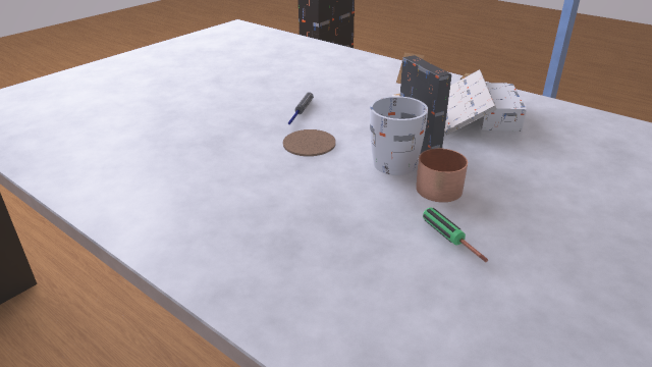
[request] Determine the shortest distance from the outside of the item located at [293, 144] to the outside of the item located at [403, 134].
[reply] 7.5 centimeters.
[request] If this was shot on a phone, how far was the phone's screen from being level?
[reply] 57°.
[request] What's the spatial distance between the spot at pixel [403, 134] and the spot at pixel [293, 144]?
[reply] 21.0 centimeters.
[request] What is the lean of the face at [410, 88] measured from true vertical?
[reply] 0°.
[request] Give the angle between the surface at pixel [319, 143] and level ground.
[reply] 0°.
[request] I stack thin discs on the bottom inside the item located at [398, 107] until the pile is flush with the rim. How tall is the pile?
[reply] 9.2 centimeters.
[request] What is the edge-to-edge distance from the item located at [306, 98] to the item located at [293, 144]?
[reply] 2.4 centimeters.
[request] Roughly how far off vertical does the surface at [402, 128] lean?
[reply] 1°.
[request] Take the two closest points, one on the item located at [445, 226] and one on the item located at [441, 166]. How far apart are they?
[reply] 3.9 centimeters.
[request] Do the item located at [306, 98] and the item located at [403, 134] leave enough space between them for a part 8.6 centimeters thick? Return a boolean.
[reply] True
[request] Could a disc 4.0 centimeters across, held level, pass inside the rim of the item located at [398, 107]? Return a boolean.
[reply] True
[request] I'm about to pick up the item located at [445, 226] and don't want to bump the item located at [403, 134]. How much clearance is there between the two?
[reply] 10.9 centimeters.
